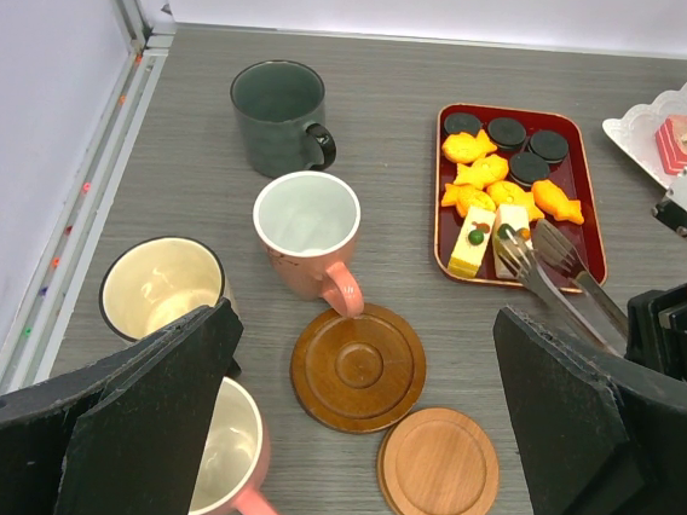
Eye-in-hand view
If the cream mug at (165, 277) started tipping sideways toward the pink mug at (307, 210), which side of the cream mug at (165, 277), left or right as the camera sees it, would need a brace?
right
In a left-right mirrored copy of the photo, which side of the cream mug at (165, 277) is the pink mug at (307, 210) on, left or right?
left
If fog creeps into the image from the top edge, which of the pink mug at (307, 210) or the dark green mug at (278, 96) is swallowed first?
the dark green mug
